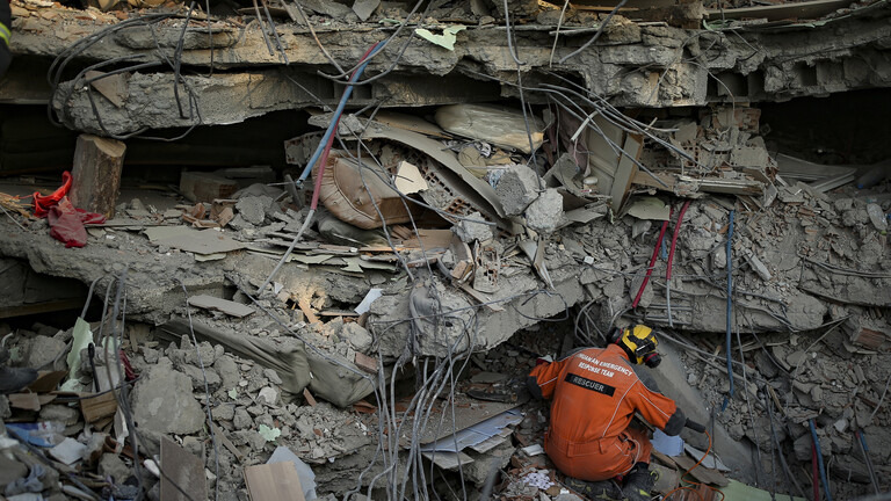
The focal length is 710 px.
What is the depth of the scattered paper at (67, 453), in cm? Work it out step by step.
Edges: (57, 460), (81, 442)
Physical size: about 17.8 cm
Size in pixels = sqrt((81 - 57)^2 + (460 - 442)^2) = 30 px
Depth = focal length * physical size / size in pixels = 710 * 17.8 / 30 = 421.3 cm
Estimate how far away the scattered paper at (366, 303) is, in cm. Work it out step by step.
Edges: (379, 288), (357, 314)
Physical size: about 30.2 cm
Size in pixels = sqrt((379 - 357)^2 + (314 - 288)^2) = 34 px
Depth = focal length * physical size / size in pixels = 710 * 30.2 / 34 = 630.6 cm
